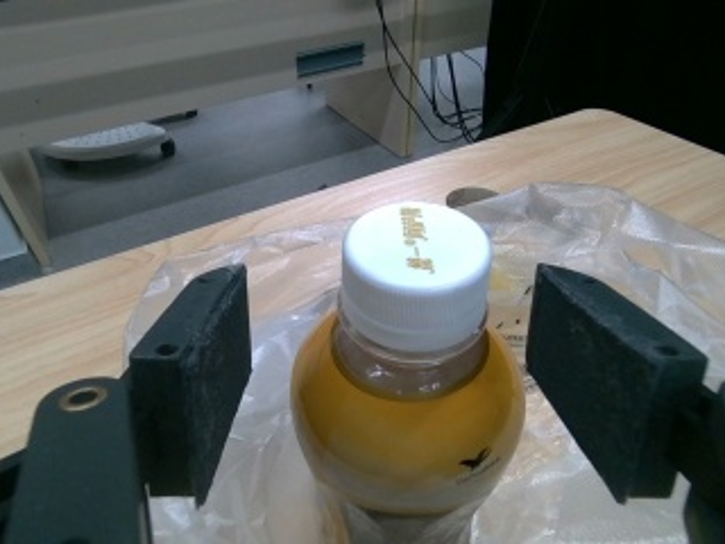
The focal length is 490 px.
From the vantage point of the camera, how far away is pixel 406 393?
103mm

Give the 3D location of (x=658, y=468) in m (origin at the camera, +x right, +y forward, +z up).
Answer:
(0.043, 0.074, -0.029)

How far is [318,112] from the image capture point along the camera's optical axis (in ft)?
6.72

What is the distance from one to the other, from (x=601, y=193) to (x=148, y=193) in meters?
1.56

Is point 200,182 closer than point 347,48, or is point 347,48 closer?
point 347,48

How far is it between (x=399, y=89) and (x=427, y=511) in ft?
5.31

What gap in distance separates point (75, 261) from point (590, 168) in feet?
4.32

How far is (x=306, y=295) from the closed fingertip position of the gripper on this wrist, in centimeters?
14.7

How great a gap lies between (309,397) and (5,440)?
222 millimetres

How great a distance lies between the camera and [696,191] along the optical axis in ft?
1.40

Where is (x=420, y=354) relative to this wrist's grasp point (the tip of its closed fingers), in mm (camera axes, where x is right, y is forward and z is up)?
(7, -15, -10)

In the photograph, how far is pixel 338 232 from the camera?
24.6cm

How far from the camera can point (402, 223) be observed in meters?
0.10

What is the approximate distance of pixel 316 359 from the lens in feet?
0.39

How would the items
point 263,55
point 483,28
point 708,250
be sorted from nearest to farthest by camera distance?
1. point 708,250
2. point 263,55
3. point 483,28

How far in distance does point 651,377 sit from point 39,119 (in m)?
1.38

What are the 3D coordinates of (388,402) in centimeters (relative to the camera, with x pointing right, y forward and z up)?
(0.5, 10.4, -2.8)

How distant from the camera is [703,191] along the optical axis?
0.43m

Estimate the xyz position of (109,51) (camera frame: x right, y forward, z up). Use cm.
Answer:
(-59.4, 111.3, 51.9)

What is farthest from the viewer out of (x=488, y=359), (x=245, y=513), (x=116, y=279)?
(x=116, y=279)

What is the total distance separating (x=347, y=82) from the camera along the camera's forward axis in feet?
6.12

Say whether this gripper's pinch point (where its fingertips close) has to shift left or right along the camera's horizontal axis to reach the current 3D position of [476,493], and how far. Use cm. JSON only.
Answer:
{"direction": "right", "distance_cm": 2.1}

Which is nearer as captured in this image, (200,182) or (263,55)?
(263,55)

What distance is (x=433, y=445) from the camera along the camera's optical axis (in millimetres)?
104

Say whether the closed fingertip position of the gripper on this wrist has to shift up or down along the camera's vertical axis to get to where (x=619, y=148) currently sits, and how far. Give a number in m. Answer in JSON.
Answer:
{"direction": "up", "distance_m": 0.126}

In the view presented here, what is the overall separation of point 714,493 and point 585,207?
0.21 m

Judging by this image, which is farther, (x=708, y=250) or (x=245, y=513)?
(x=708, y=250)
